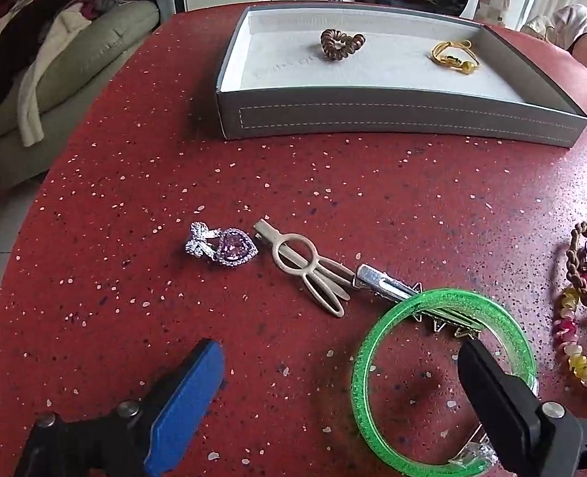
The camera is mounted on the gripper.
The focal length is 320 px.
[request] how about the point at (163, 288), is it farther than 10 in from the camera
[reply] Nope
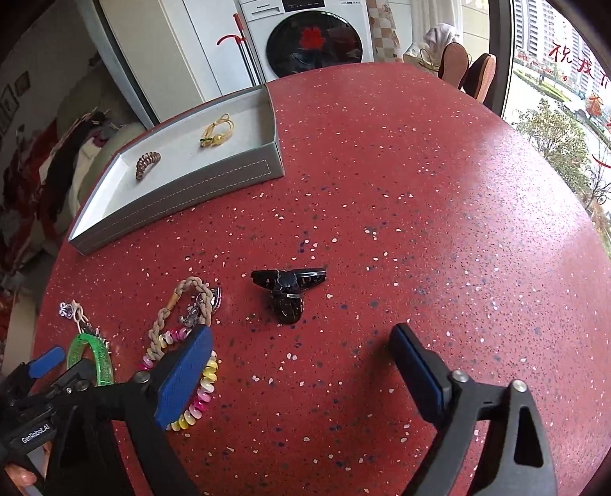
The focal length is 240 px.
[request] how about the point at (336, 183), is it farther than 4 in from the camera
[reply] Yep
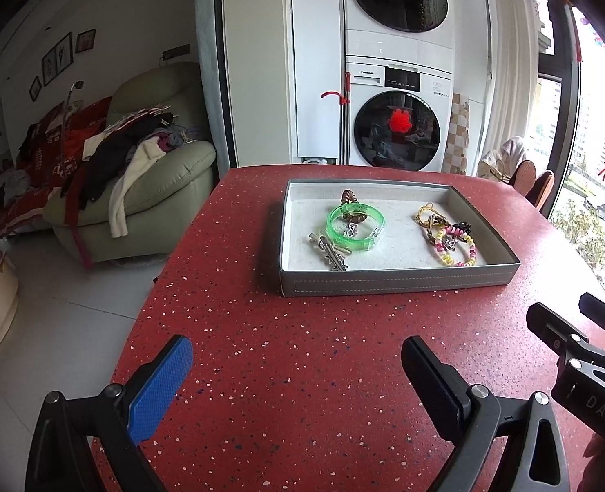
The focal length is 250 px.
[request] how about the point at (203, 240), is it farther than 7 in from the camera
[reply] Yep
